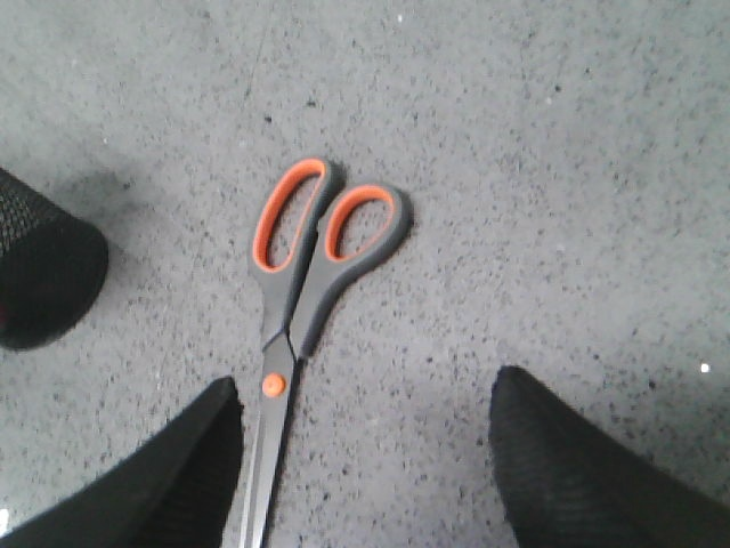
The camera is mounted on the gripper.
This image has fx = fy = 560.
Q: How far does the arm still need to advance before the fingertips are even with the bin at column 40, row 275? Answer in a sentence.
A: The gripper's remaining advance to be level with the bin at column 40, row 275 is 6.7 inches.
Q: Looking at this frame, should the TCP go left to align with the scissors at column 300, row 297?
A: yes
Q: Along the tool's pointing axis, how far past the tip is the scissors at column 300, row 297? Answer in a sentence.
A: The forward offset of the scissors at column 300, row 297 from the gripper's fingertips along the tool axis is 5.4 inches.
